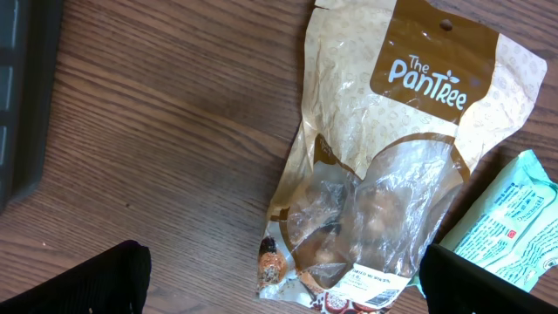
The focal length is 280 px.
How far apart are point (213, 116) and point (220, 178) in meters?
0.047

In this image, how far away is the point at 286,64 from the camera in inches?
7.69

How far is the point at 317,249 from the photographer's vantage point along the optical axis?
193 millimetres

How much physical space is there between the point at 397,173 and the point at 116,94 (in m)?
0.204

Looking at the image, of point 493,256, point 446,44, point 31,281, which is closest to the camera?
point 446,44

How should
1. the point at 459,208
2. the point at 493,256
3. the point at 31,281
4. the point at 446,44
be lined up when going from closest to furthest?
the point at 446,44 < the point at 493,256 < the point at 459,208 < the point at 31,281

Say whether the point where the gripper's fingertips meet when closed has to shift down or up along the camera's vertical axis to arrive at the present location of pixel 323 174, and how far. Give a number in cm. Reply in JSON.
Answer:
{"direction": "up", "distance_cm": 2.2}

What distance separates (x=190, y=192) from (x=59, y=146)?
0.109 metres

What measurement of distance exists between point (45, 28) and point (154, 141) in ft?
0.319

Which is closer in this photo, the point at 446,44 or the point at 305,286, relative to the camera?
the point at 446,44

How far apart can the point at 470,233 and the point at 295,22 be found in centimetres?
18.5

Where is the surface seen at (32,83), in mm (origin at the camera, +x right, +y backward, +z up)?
(-159, -181, 48)

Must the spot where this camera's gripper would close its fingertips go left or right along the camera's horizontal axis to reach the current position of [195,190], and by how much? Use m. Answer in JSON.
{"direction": "left", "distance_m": 0.065}

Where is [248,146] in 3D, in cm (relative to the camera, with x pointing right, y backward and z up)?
(-2.4, -21.1, 0.8)

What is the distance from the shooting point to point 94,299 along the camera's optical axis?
0.074 metres

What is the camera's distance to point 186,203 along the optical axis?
22.5 cm

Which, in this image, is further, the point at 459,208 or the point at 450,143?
the point at 459,208

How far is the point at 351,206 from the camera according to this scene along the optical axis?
0.180m

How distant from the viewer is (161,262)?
0.785 ft

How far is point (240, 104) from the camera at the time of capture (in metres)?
0.204

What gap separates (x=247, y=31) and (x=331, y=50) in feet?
0.215

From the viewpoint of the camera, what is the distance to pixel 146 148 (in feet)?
0.710

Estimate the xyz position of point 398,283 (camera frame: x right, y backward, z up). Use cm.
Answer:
(8.0, -18.9, -8.5)

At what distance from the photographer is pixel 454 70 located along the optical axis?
159 millimetres

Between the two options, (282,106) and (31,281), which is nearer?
(282,106)

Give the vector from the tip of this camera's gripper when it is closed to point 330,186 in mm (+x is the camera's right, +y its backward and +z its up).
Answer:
(35, -94, 15)

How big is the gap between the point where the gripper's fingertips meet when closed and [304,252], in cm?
10.6
